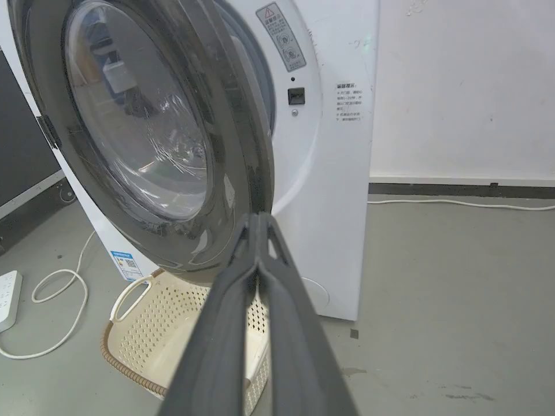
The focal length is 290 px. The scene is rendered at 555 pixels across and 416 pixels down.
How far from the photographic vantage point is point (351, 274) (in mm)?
527

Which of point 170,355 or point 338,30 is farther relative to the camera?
point 170,355

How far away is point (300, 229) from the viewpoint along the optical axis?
0.495 m

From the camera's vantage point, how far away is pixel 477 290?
67.3cm

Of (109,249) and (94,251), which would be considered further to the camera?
(94,251)

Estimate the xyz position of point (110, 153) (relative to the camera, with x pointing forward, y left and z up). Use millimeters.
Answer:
(493, 309, 100)

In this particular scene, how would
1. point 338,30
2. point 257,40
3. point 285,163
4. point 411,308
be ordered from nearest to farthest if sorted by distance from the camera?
point 338,30, point 257,40, point 285,163, point 411,308

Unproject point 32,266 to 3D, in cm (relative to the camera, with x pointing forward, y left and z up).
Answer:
(89.9, 85.6, -20.7)

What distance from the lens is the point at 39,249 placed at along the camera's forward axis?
98.1 centimetres

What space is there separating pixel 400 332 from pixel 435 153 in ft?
1.834

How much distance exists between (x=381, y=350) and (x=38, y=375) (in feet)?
2.470

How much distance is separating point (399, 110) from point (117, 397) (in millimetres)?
1003

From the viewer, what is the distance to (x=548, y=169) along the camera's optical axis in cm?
84.8

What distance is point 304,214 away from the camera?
1.552 ft

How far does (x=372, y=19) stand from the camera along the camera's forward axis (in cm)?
30.6

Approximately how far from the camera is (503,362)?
54.0cm

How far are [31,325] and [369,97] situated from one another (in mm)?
965

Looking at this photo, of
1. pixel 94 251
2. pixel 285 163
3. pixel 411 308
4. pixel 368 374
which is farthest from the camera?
pixel 94 251

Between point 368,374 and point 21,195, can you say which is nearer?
point 368,374

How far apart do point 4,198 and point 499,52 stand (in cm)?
161.5

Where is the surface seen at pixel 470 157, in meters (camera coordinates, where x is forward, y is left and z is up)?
(0.881, -0.570, 0.151)

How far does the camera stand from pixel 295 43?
351mm

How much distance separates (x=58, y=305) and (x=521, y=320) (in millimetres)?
1127
